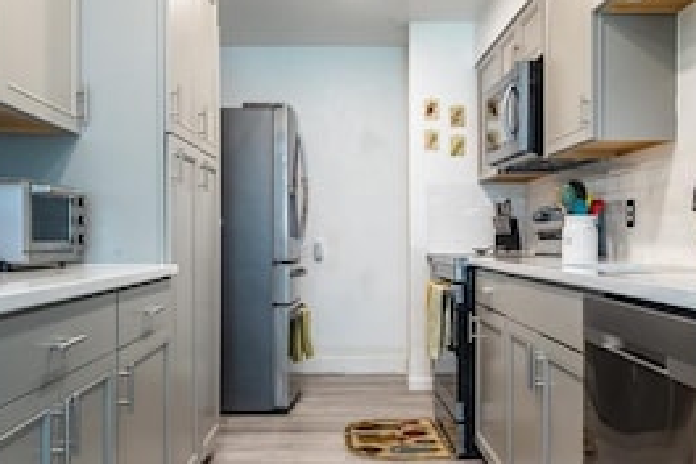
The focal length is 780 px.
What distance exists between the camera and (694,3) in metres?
2.79

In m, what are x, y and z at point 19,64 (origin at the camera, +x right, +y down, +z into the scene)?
(-0.95, -0.48, 2.25)

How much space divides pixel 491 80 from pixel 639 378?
11.2 ft

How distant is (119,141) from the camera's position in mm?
2751

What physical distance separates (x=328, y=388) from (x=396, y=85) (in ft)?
7.92

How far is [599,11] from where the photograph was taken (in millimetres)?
2939

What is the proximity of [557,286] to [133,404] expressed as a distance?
4.12 ft

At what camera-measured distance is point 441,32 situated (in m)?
5.44

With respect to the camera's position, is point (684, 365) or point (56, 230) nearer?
point (684, 365)

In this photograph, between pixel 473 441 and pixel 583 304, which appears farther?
pixel 473 441

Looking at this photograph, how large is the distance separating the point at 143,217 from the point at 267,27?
3.12m

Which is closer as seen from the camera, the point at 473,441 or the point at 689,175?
the point at 689,175

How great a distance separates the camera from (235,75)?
606 cm

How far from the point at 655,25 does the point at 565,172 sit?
1384 millimetres

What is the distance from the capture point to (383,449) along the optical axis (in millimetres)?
3788

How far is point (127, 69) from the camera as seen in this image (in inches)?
109

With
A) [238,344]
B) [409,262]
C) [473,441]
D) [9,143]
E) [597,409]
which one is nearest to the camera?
[597,409]

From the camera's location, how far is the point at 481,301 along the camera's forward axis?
139 inches

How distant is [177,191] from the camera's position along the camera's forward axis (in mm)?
2932

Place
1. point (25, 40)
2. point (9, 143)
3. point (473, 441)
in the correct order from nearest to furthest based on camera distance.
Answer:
point (25, 40), point (9, 143), point (473, 441)

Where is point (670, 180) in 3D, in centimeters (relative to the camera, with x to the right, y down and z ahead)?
(124, -20, 300)

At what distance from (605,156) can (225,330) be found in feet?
7.74

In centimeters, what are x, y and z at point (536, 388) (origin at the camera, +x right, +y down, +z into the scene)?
(60, 50, 246)
